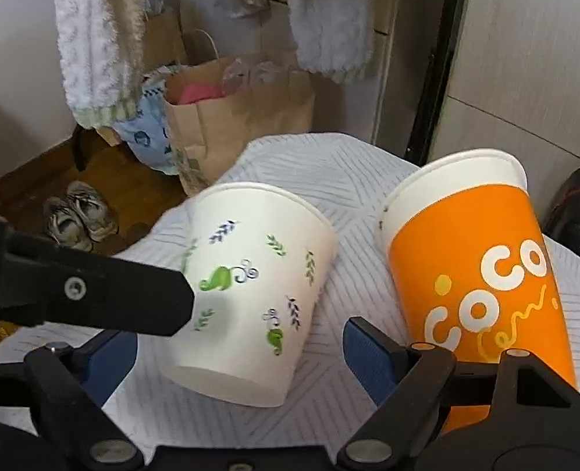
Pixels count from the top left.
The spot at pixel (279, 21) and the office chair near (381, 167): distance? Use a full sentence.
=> There isn't an office chair in this view.
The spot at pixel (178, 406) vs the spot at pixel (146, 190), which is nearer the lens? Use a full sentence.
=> The spot at pixel (178, 406) and the spot at pixel (146, 190) differ in depth, and the closer of them is the spot at pixel (178, 406).
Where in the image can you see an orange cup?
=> (479, 280)
